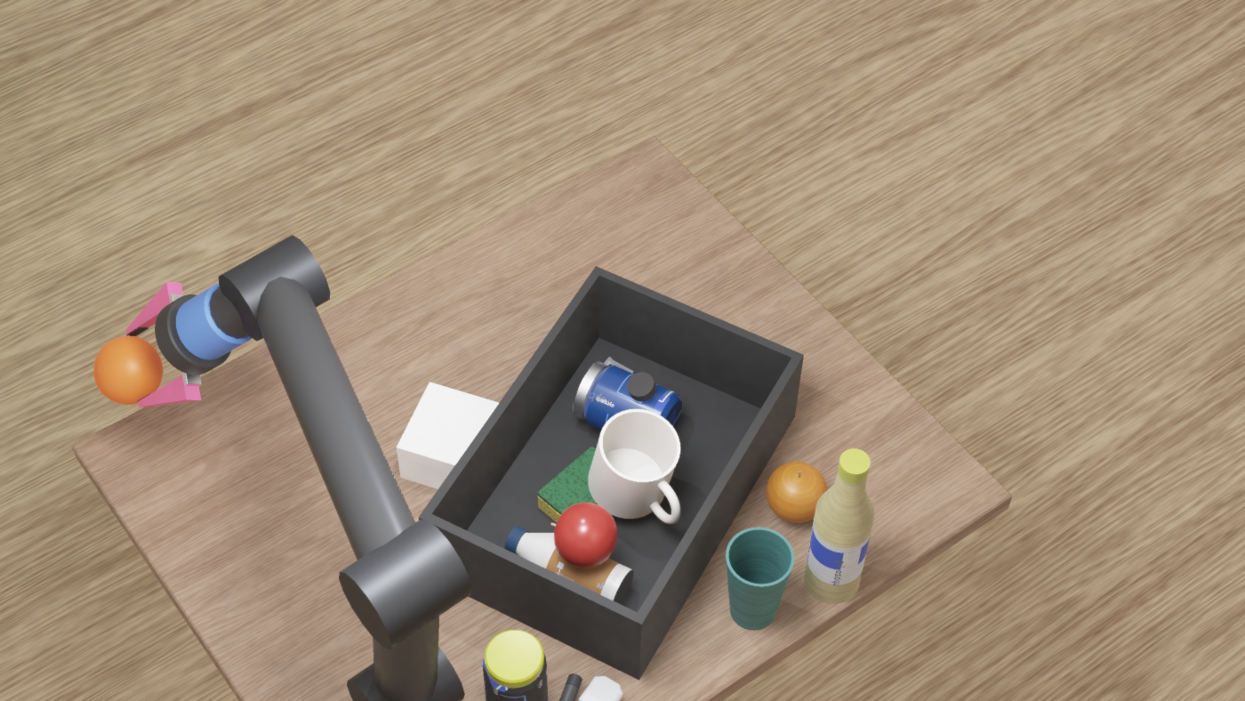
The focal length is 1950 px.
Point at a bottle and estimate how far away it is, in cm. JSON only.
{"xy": [840, 532], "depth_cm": 198.0}
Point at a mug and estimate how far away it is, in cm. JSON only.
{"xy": [636, 466], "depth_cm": 215.0}
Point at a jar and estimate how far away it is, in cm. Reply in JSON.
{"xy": [515, 668], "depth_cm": 191.7}
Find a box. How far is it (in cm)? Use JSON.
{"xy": [440, 433], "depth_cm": 214.2}
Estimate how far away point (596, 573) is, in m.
2.051
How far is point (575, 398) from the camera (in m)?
2.178
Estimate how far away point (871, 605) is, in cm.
303.3
